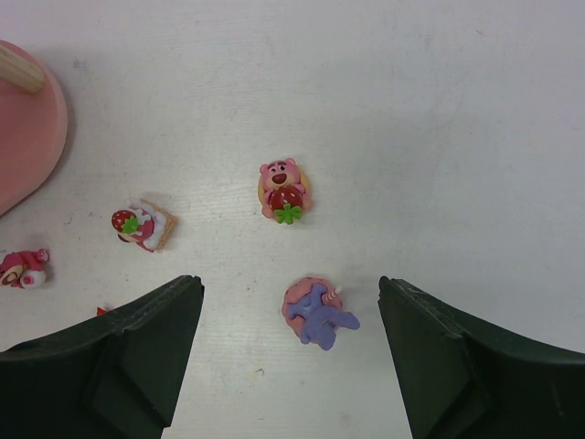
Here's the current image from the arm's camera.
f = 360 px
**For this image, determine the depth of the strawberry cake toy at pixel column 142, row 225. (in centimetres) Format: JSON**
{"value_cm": 33}

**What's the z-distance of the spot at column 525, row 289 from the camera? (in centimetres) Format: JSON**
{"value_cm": 36}

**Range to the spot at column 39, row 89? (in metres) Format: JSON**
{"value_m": 0.37}

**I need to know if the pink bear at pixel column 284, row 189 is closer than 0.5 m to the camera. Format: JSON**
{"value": true}

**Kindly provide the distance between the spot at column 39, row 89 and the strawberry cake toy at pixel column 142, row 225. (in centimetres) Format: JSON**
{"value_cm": 19}

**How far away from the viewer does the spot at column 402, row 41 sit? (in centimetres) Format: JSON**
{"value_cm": 38}

